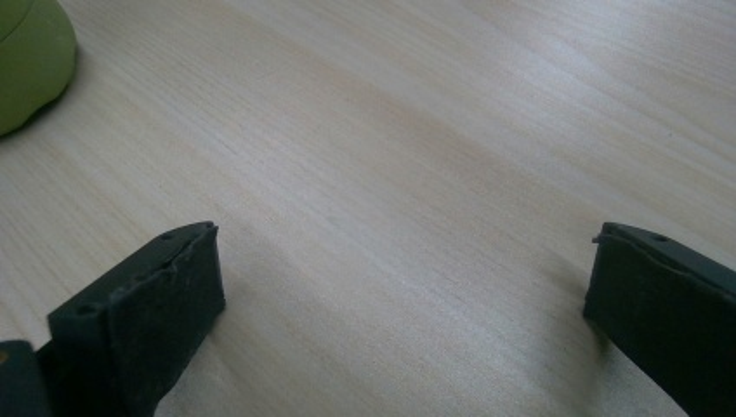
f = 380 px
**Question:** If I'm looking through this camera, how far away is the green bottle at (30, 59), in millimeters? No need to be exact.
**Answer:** about 110 millimeters

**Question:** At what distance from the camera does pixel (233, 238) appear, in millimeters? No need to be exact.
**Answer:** about 104 millimeters

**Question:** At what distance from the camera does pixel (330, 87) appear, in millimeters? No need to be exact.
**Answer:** about 129 millimeters

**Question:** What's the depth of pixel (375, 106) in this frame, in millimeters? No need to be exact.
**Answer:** about 125 millimeters

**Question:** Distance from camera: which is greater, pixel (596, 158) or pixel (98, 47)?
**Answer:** pixel (98, 47)

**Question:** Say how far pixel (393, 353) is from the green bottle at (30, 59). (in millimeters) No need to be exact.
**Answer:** about 133 millimeters

